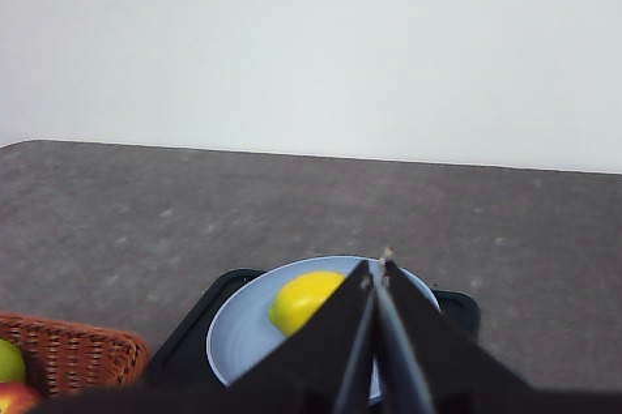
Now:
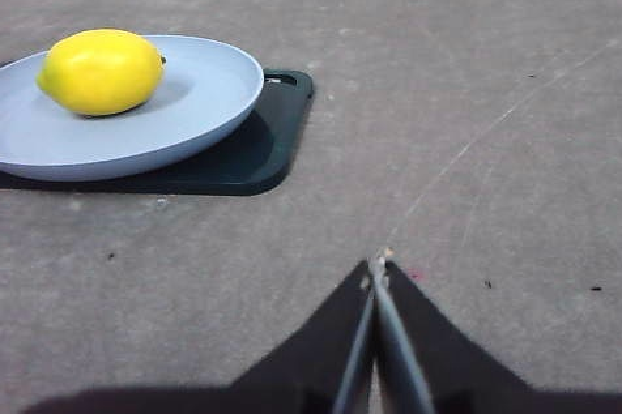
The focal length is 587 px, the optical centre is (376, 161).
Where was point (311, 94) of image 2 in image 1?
[477, 322]
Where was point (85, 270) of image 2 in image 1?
out of view
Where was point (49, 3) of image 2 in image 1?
[255, 196]
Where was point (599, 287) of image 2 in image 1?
out of view
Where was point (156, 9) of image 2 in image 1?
[338, 207]
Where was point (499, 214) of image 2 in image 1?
out of view
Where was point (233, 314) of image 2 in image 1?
out of view
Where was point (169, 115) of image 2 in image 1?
hidden
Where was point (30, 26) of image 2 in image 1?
[244, 223]
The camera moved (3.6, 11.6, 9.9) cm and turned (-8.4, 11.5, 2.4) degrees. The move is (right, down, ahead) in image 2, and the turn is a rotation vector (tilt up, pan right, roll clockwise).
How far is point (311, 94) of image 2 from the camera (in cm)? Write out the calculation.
In image 1: (477, 322)
Lens distortion: small
Without the rotation = (477, 322) rotated by (8.4, -11.5, -2.4) degrees = (361, 229)
Parallax in y = 229 - 94 = 135 px
Pixels from centre = 229 - 161 = 68 px
Depth = (focal length * move down - pixels from centre * move ahead) / parallax = (587 * 11.6 - 68 * 9.9) / 135 = (6809.2 - 673.2) / 135 = 6136 / 135 = 45.5 cm
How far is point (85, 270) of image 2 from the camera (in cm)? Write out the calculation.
In image 1: out of view, so can't triangulate
Estimated depth: about 30.2 cm
